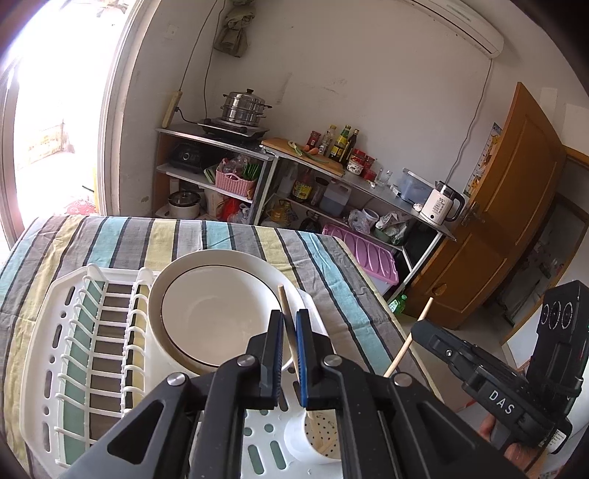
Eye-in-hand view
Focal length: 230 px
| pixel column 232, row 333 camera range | 8 inches |
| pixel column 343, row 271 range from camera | 18 inches |
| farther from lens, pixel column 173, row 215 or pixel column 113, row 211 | pixel column 173, row 215 |
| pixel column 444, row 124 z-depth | 43 inches |
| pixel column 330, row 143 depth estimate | 53 inches |
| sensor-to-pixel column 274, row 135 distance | 54 inches |
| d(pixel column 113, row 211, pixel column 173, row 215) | 16 inches |
